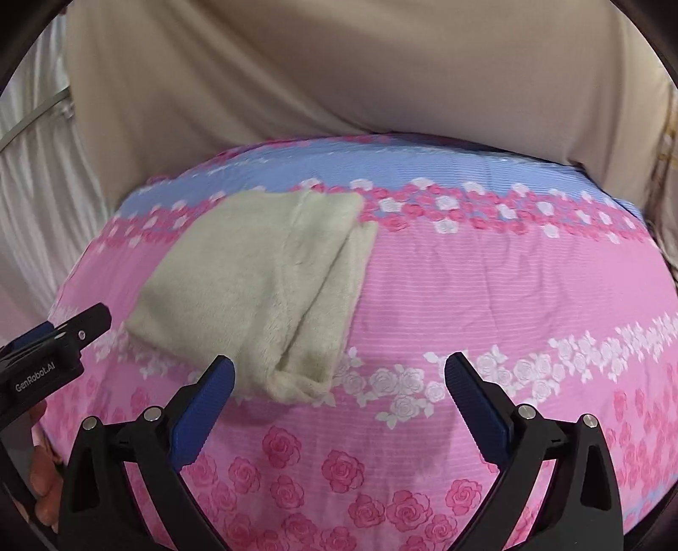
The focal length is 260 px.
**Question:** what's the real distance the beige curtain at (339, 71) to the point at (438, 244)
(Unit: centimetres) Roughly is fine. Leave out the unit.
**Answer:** 37

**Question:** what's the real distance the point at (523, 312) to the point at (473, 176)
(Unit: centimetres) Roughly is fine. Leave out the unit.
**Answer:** 29

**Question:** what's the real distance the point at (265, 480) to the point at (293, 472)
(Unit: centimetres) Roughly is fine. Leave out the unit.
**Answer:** 3

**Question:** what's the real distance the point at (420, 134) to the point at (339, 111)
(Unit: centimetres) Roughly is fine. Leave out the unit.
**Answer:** 18

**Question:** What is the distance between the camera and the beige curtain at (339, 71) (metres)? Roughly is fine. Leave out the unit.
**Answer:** 0.38

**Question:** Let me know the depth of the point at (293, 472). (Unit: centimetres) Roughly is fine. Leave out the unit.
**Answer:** 19

